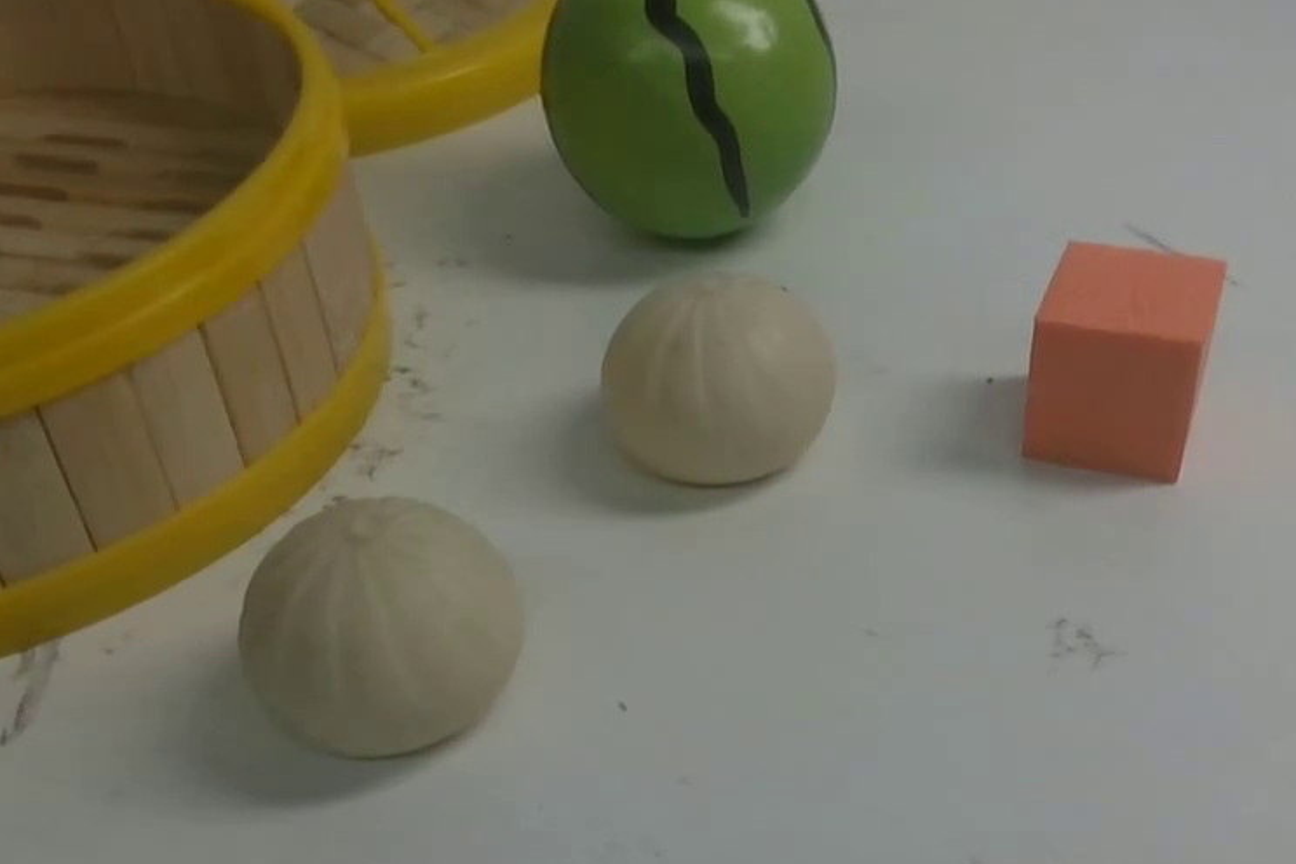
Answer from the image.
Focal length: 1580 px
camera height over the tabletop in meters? 0.219 metres.
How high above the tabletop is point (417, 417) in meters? 0.000 metres.
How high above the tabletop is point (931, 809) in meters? 0.000 metres.
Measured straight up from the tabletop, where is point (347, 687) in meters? 0.023 metres.
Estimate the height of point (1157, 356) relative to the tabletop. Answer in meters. 0.030 metres.
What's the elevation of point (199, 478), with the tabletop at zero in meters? 0.021 metres.
